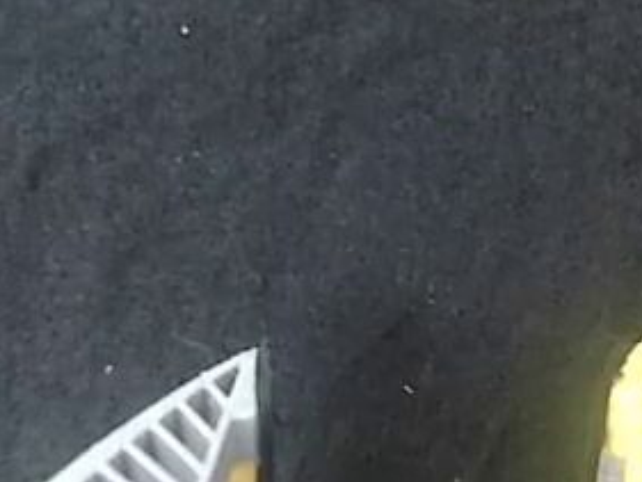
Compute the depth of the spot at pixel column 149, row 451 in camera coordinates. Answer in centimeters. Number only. 11.1
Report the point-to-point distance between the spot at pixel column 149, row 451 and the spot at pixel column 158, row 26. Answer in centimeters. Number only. 6.8
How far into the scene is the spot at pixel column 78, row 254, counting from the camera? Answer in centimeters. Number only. 14.8
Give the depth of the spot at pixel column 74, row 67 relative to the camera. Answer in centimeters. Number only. 15.2
